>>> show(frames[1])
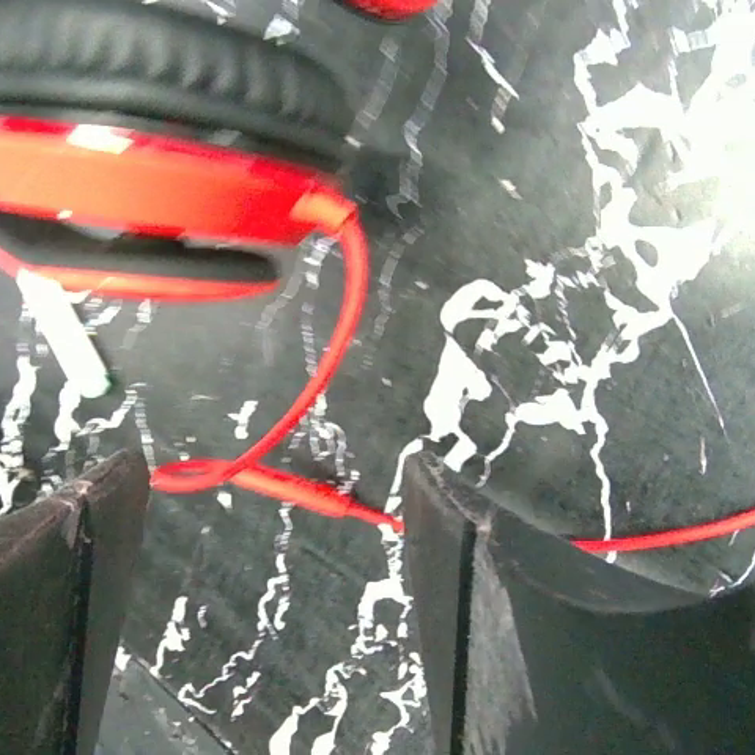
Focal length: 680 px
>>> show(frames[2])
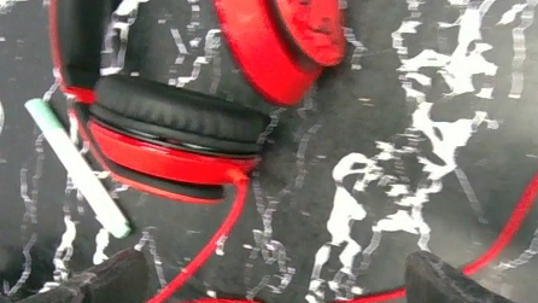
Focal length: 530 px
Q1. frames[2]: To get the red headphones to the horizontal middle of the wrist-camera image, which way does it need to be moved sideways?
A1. right

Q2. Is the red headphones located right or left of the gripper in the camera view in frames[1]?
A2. left

